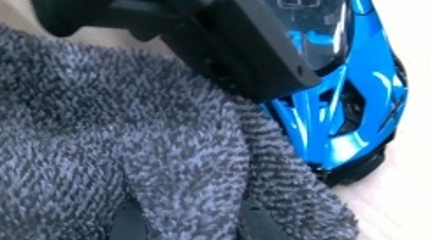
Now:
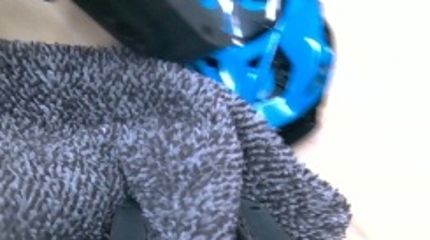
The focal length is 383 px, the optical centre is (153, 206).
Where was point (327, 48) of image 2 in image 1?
[399, 84]
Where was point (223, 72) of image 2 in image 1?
[298, 108]
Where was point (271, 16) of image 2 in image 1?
[336, 50]
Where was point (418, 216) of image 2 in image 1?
out of view
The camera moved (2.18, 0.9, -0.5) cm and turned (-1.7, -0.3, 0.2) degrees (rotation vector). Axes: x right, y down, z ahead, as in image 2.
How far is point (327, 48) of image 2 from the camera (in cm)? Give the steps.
Match in image 1: (399, 84)
Lens distortion: small
Without the rotation = (399, 84) rotated by (1.7, 0.3, -0.2) degrees = (404, 70)
Shift in x = 404 - 327 = 77 px
Pixels from centre = 404 - 153 = 251 px
Depth = (focal length · move right - pixels from centre · move ahead) / shift = (383 · 2.18 - 251 · (-0.5)) / 77 = (834.94 - (-125.5)) / 77 = 960.44 / 77 = 12.5 cm
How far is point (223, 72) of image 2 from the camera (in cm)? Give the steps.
Match in image 1: (298, 108)
Lens distortion: small
Without the rotation = (298, 108) rotated by (1.7, 0.3, -0.2) degrees = (301, 95)
Shift in x = 301 - 223 = 78 px
Pixels from centre = 301 - 153 = 148 px
Depth = (focal length · move right - pixels from centre · move ahead) / shift = (383 · 2.18 - 148 · (-0.5)) / 78 = (834.94 - (-74)) / 78 = 908.94 / 78 = 11.7 cm
